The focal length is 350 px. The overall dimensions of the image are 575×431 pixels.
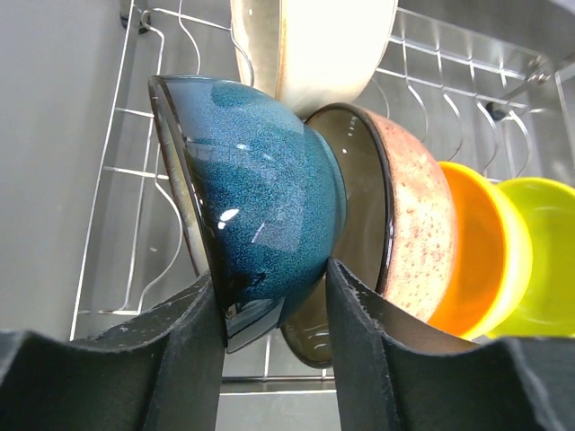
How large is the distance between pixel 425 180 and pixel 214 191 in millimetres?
84

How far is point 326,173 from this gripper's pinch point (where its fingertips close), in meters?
0.045

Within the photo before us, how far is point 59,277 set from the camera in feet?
0.746

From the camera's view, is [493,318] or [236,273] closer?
[236,273]

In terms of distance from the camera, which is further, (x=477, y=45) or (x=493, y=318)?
(x=477, y=45)

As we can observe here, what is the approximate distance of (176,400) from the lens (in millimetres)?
71

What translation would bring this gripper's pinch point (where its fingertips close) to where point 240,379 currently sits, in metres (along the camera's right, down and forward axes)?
(-0.029, 0.093, 0.097)

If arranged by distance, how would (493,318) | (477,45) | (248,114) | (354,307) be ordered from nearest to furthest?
(354,307) < (248,114) < (493,318) < (477,45)

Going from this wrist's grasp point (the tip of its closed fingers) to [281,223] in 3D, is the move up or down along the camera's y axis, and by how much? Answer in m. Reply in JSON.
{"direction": "up", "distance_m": 0.019}

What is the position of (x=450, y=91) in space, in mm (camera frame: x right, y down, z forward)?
(179, -140, 383)

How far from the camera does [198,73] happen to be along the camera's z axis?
293 mm

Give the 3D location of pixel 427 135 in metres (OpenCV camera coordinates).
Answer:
(0.142, -0.085, 0.357)

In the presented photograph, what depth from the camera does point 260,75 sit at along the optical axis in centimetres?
25.3

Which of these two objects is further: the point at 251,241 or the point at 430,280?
the point at 430,280

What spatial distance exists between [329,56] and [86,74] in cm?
20.8

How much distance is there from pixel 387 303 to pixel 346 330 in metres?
0.014

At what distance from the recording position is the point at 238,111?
11.5cm

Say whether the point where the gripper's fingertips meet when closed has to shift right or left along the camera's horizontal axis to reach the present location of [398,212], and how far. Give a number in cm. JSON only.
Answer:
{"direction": "right", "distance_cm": 4.3}

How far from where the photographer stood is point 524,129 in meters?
0.405

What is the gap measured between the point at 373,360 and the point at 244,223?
5.3 cm

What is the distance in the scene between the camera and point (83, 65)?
0.267m

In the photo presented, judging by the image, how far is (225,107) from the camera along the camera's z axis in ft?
0.373

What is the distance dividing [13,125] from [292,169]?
23.4cm

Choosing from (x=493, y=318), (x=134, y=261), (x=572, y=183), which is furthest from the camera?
(x=572, y=183)

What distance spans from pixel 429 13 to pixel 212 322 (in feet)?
1.465

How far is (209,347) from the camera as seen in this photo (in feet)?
0.328

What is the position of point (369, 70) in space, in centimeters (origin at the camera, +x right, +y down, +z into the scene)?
(4.1, -7.4, 17.4)
